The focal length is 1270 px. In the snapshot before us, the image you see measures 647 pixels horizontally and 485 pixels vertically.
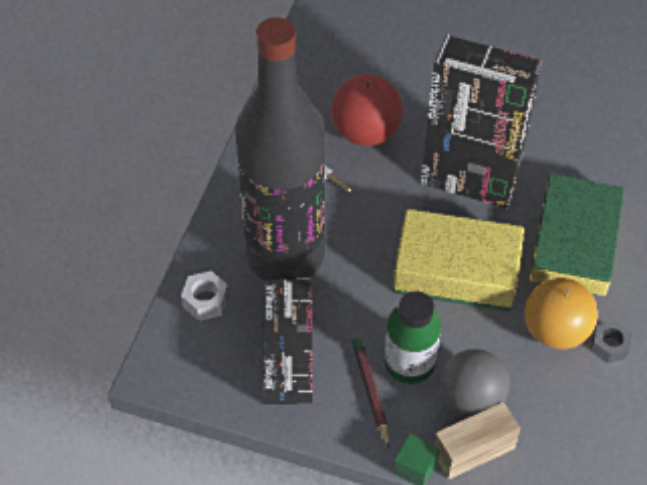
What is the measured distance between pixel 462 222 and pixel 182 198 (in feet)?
3.994

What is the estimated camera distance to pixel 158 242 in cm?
230.5

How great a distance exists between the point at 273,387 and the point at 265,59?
0.962ft

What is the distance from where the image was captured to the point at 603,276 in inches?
46.76

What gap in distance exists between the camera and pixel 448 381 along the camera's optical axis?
3.621 ft

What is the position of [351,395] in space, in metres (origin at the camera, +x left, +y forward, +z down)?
(-0.025, 1.149, 0.139)

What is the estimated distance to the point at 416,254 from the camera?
3.904ft

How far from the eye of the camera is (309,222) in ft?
3.767

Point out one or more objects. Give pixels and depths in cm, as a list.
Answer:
- sponge (458, 260): 118.6 cm
- ball (474, 381): 109.1 cm
- block (476, 439): 107.9 cm
- bottle (412, 339): 109.7 cm

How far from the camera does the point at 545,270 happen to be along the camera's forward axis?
120.0cm

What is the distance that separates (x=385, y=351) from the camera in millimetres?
1146

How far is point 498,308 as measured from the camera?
1199mm

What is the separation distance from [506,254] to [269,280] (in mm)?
223

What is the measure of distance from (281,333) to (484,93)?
0.281 meters

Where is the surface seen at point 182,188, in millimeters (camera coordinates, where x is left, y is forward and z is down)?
(262, 2375, -100)
